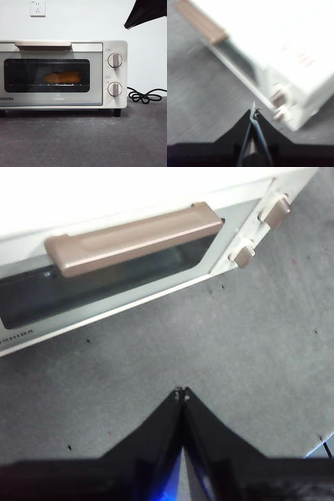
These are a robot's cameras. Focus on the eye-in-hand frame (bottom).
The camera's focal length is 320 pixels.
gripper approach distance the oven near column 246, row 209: 241 millimeters
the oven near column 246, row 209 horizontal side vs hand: right
